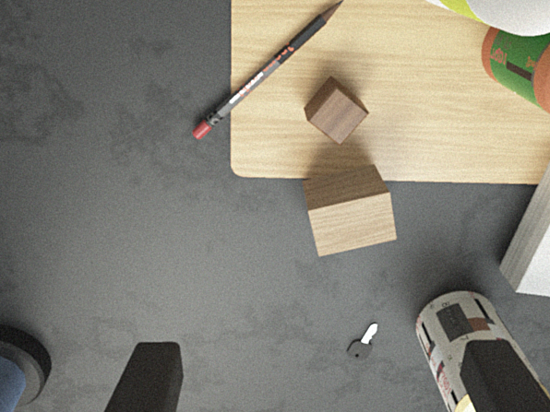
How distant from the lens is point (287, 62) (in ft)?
1.163

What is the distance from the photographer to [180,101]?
14.47 inches

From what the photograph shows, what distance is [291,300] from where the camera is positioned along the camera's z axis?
1.507 ft

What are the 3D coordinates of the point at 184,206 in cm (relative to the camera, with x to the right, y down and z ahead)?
(-7.4, 0.1, 40.9)

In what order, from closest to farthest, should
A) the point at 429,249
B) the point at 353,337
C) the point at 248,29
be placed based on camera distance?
the point at 248,29
the point at 429,249
the point at 353,337

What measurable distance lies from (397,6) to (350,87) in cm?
6.1

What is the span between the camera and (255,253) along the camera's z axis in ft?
1.420

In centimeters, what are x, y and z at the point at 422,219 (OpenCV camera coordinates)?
(12.4, 1.2, 42.3)

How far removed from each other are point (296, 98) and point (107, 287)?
0.236 meters

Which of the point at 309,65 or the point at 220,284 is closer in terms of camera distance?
the point at 309,65

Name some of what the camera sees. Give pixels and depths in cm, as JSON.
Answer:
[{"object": "block", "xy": [349, 209], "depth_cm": 35.6}, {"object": "pencil", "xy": [265, 71], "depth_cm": 34.9}, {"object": "key", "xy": [362, 345], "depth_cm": 48.4}, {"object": "can", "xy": [449, 339], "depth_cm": 41.7}, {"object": "cube", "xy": [335, 111], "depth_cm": 34.1}]

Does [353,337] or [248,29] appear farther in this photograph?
[353,337]

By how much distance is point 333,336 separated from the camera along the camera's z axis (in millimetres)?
482

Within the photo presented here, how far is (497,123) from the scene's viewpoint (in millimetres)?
383

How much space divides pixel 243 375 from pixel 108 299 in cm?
15.5

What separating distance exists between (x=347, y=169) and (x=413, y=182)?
5.7 cm

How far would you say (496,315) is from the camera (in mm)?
438

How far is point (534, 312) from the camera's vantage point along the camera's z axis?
0.478m
